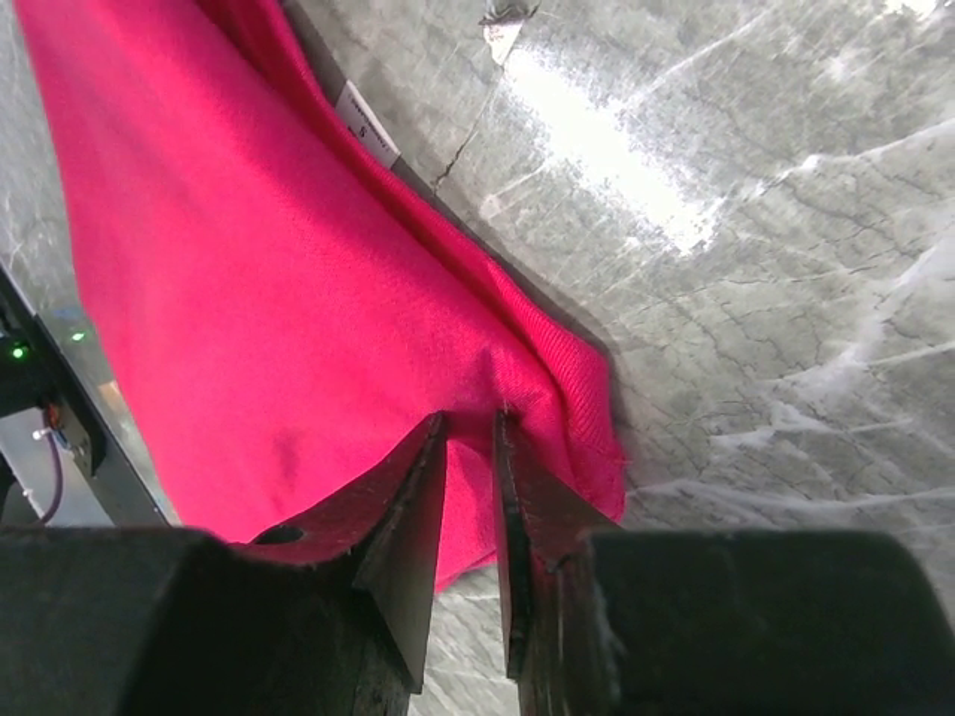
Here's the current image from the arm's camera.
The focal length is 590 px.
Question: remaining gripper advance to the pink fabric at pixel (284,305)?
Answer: About 4.3 centimetres.

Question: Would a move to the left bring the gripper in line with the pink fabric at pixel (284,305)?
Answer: yes

